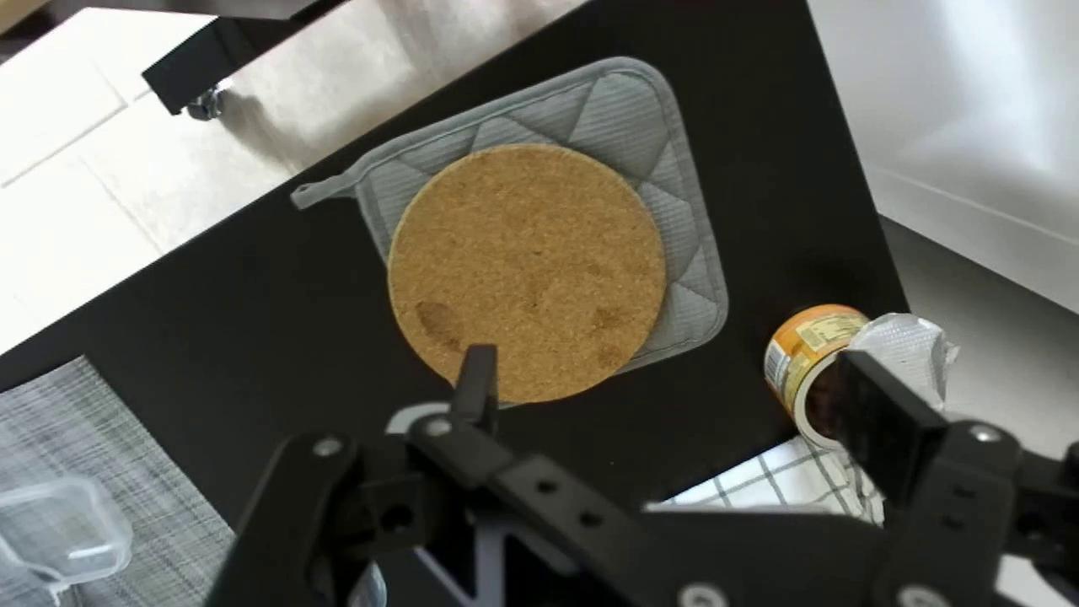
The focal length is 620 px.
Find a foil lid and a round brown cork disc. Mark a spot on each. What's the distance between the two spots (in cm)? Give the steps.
Foil lid: at (904, 340), depth ≈ 38.8 cm
Round brown cork disc: at (526, 262), depth ≈ 40.0 cm
Difference in the image plane ≈ 24.3 cm
Depth difference = 40.0 - 38.8 = 1.2 cm
Distance = √(difference in the image plane² + depth difference²) = √(24.3² + 1.2²) = 24.3 cm
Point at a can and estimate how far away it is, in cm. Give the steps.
Location: (807, 342)
Edge pixels: (797, 426), (823, 304)
Size in the image = √((823 - 797)² + (426 - 304)²) = 125 px
Real size ≈ 8.9 cm
Depth = focal length × real size / size in the image = 620 × 8.9 / 125 = 44.1 cm
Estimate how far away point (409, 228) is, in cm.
38.9
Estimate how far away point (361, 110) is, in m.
1.100
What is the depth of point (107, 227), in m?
1.169
